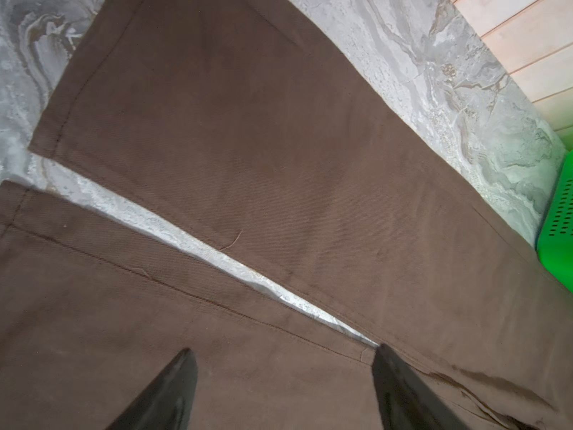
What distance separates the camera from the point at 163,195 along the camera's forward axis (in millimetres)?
199

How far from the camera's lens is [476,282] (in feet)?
1.09

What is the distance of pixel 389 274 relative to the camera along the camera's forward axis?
0.28m

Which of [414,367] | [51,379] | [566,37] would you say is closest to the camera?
[51,379]

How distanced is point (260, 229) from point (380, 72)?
212 millimetres

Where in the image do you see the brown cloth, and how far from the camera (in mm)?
(245,149), 222 mm

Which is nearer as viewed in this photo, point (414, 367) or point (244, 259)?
point (244, 259)

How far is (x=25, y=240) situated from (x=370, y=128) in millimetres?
314

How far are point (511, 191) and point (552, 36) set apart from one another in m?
0.18

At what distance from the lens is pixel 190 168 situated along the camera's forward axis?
0.21 metres

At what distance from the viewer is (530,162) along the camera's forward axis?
1.215 feet

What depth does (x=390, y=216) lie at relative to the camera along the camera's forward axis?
28.0cm

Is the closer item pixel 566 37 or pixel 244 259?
pixel 244 259

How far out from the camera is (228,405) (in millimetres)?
218

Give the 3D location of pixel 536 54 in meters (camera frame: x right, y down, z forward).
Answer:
(0.345, -0.206, 0.343)

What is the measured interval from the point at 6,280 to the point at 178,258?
111 mm

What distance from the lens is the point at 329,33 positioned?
251 mm

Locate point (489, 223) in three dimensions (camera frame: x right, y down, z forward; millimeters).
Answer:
(283, 11, 339)
